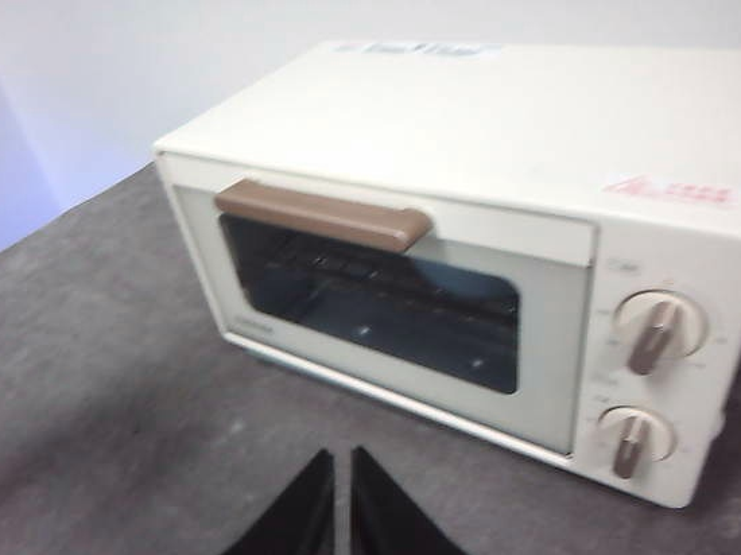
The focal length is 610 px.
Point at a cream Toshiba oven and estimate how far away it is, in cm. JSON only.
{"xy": [492, 239], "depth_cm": 29.8}
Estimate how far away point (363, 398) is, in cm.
48.1
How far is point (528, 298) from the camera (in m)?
0.310
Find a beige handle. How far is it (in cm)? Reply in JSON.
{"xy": [369, 225], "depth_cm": 31.2}
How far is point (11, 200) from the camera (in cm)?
105.2
